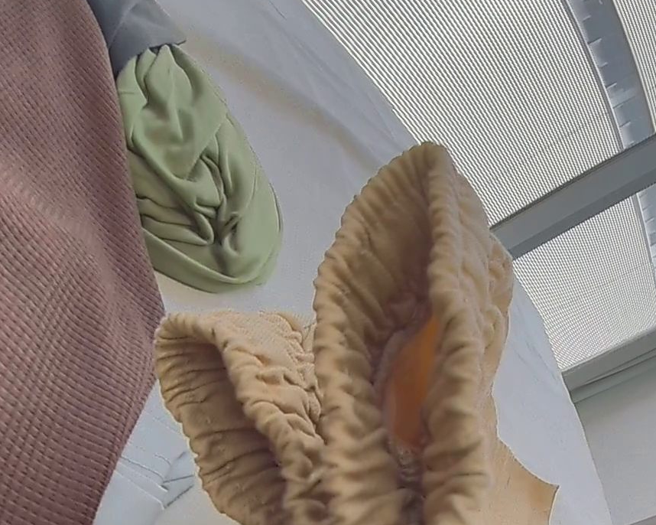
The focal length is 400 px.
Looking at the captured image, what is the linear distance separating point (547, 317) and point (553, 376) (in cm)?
73.8

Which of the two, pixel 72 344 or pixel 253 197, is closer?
pixel 72 344

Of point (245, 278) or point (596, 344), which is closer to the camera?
point (245, 278)

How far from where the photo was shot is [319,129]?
17.00 inches

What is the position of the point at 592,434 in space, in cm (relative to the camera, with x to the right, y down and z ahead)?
(138.5, 84.9, 164.6)

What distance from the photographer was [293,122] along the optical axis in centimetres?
38.9

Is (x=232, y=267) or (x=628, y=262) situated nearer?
(x=232, y=267)

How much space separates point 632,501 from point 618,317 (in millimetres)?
940

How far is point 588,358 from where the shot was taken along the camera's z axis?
1.759 m

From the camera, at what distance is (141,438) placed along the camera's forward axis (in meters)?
0.117

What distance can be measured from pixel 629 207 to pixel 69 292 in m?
1.701

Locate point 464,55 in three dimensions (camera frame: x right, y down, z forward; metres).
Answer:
(0.372, -0.621, 1.090)

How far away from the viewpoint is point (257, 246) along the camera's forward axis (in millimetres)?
198

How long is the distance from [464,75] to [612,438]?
6.035 ft

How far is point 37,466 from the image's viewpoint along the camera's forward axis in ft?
0.248

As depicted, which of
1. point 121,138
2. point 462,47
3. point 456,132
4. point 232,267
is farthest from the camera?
point 456,132

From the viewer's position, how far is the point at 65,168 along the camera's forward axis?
0.124 metres

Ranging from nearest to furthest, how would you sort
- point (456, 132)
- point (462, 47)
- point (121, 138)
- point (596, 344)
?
point (121, 138), point (462, 47), point (456, 132), point (596, 344)

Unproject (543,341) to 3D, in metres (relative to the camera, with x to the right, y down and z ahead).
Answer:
(0.719, 0.241, 1.180)

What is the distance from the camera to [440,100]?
1187mm

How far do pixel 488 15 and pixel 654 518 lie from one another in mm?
2214

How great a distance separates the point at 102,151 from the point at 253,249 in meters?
0.081

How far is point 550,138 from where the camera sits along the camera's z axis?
4.098 ft
